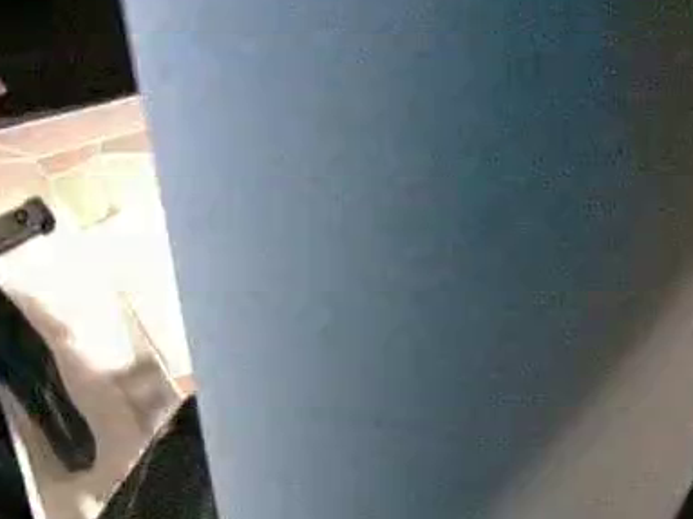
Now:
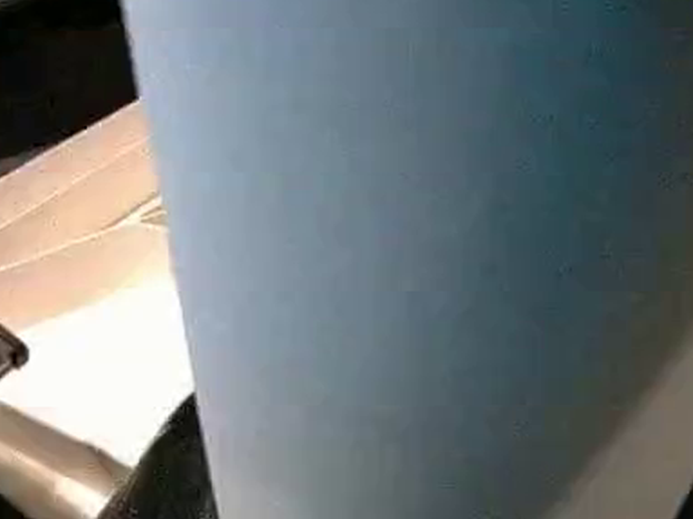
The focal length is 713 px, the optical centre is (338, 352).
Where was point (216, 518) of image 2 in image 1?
on the gripper
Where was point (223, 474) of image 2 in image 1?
on the gripper
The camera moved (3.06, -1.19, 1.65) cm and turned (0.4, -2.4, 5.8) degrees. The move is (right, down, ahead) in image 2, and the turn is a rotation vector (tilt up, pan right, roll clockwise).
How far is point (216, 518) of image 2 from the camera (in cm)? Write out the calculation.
In image 1: it moves with the camera, so can't triangulate
Depth ~ 7.5 cm
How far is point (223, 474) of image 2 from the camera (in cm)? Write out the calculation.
In image 1: it moves with the camera, so can't triangulate
Depth ~ 6.6 cm
